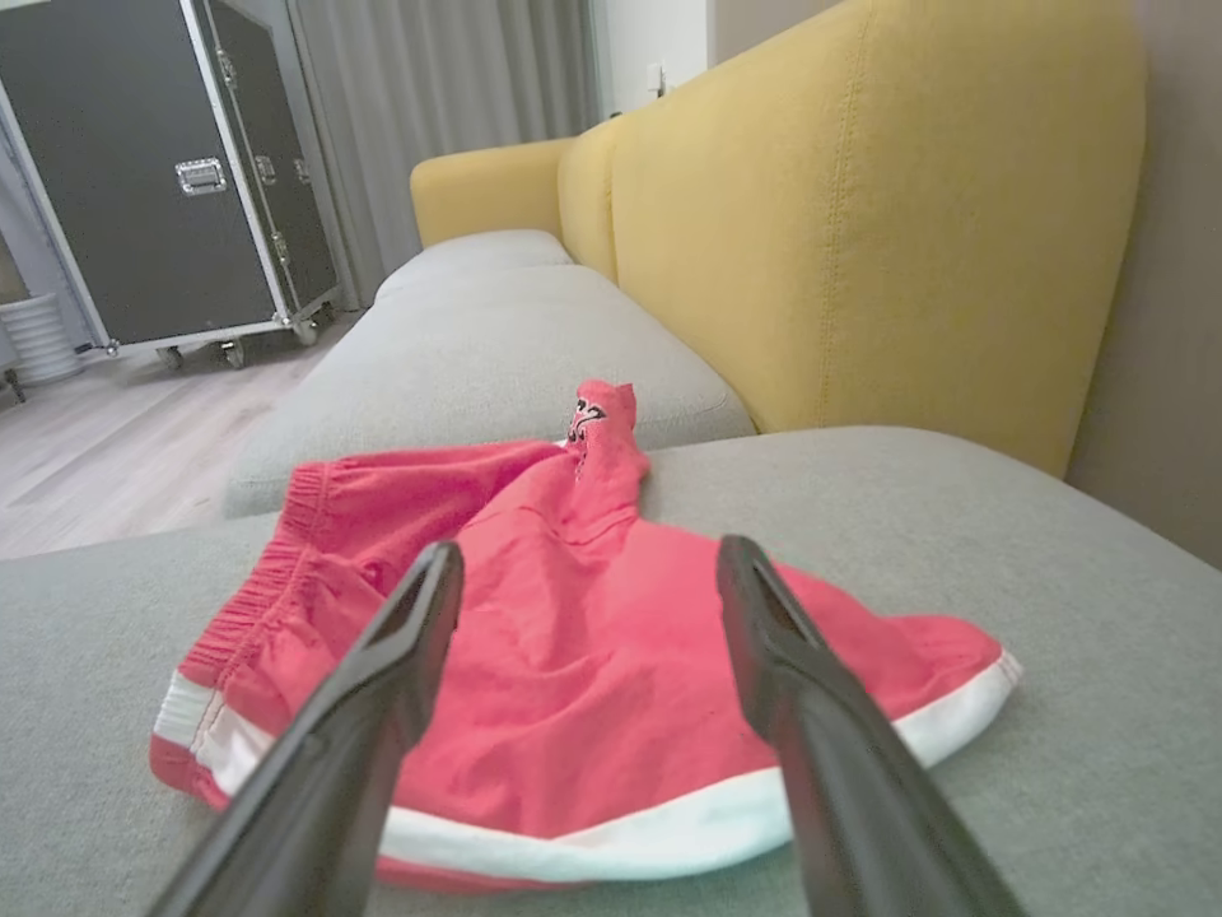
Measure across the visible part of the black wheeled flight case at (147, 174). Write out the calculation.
Actual size ≈ 105.5 cm
Endpoints: (42, 204), (297, 133)
Apparent size = √((297 − 42)² + (204 − 133)²) = 265 px
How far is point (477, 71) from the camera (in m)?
3.014
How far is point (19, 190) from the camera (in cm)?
291.5
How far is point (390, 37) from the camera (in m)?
2.913
